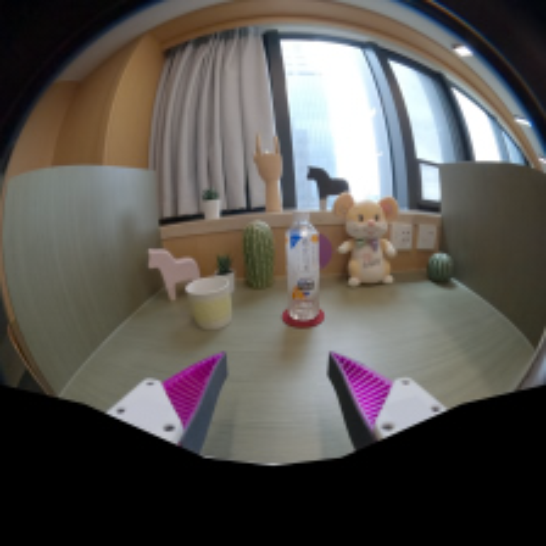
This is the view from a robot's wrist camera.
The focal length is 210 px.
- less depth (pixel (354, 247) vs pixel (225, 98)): Pixel (354, 247)
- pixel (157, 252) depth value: 50 cm
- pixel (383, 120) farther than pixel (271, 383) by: 71 cm
